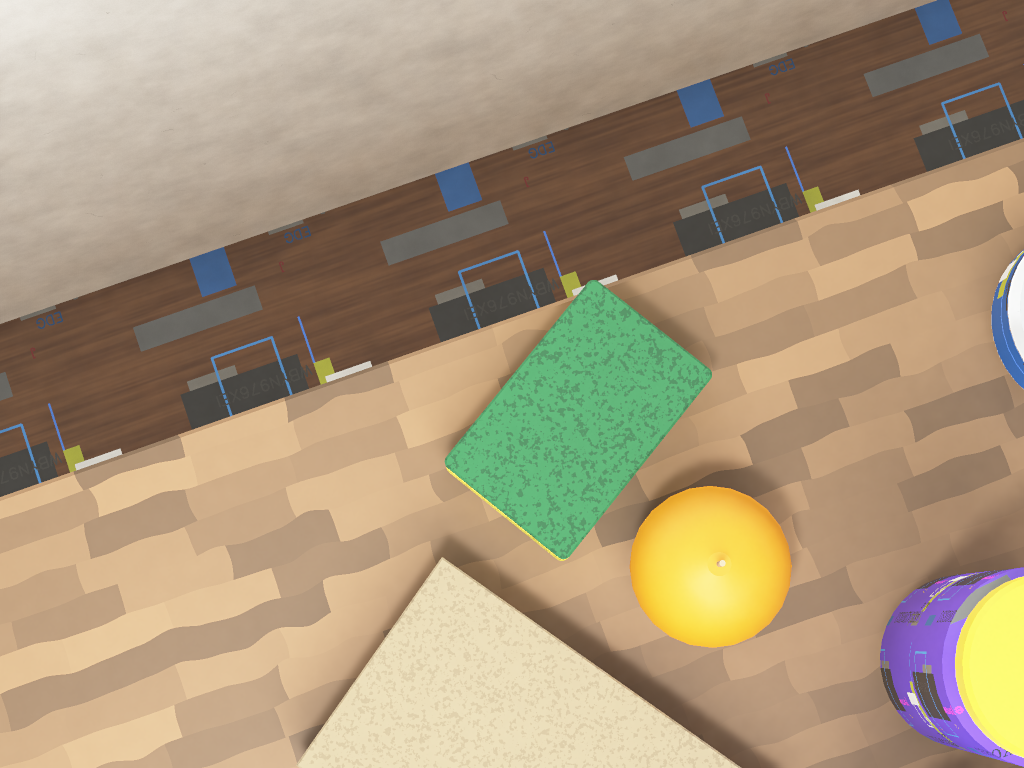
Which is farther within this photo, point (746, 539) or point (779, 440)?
point (779, 440)

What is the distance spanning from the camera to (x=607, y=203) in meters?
1.754

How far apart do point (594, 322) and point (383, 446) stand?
4.36 inches

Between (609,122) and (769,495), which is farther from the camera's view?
(609,122)

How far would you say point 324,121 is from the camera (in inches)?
57.92

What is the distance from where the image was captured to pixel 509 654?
2.422 ft

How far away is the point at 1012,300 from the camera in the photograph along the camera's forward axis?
764 millimetres

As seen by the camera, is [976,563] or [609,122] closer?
[976,563]

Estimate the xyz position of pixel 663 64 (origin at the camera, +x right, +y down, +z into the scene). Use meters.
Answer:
(0.144, -0.304, 1.663)

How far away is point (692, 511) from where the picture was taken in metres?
0.728

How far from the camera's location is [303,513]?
78.2 cm

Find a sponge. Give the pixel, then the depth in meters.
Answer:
(577, 420), 0.761 meters

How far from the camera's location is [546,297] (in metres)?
1.740

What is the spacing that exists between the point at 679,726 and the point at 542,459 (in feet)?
0.418

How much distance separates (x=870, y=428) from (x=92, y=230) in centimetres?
93.4

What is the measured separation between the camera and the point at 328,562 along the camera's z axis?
77.9 cm

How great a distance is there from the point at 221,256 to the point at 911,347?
1.066 metres

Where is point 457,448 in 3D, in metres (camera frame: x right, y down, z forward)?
(-0.024, 0.028, 0.759)
